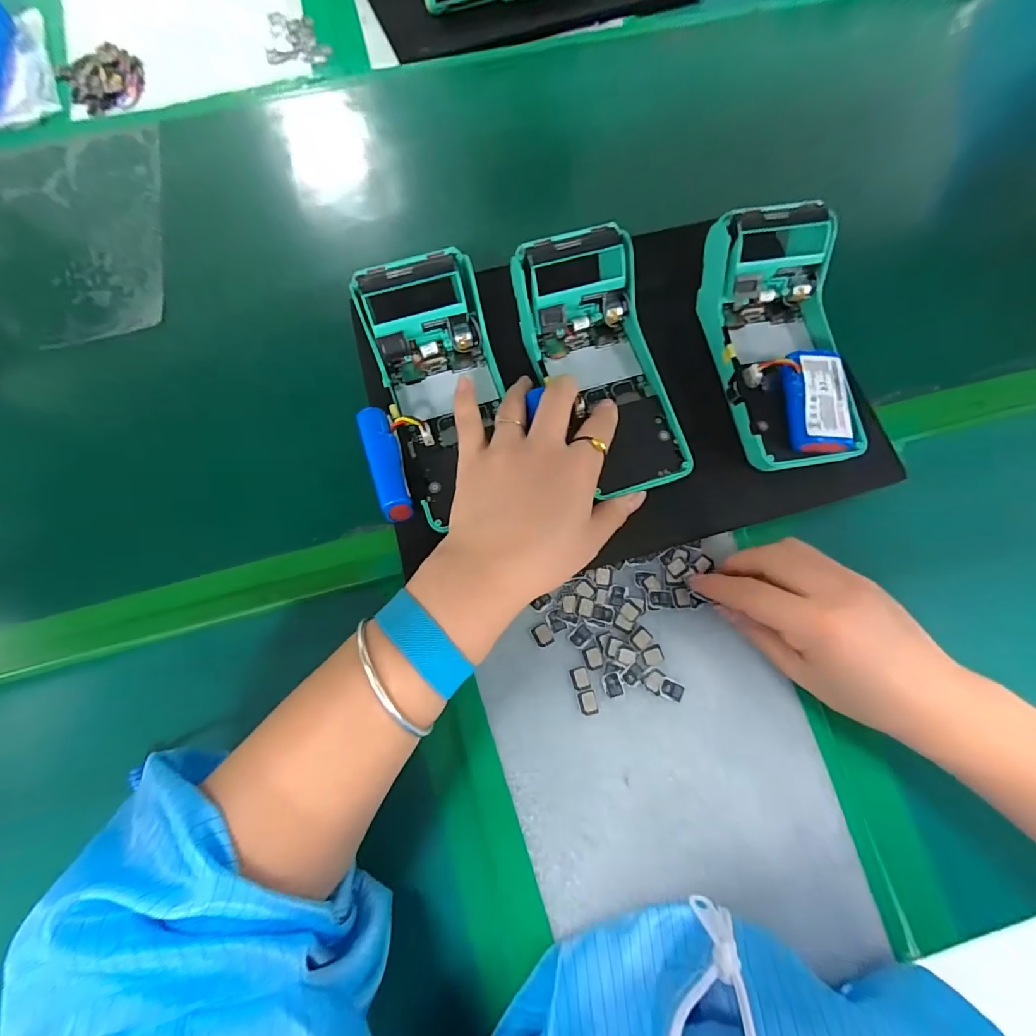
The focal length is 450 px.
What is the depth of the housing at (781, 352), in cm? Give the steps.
Opposite edges: (758, 207), (795, 468)
Physical size ≈ 17.9 cm
Size in pixels = sqrt((795 - 758)^2 + (468 - 207)^2) = 264 px
Depth = focal length * physical size / size in pixels = 450 * 17.9 / 264 = 30.5 cm
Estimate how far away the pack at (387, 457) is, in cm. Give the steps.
Opposite edges: (370, 407), (401, 522)
Physical size ≈ 7.5 cm
Size in pixels = sqrt((401 - 370)^2 + (522 - 407)^2) = 119 px
Depth = focal length * physical size / size in pixels = 450 * 7.5 / 119 = 28.4 cm
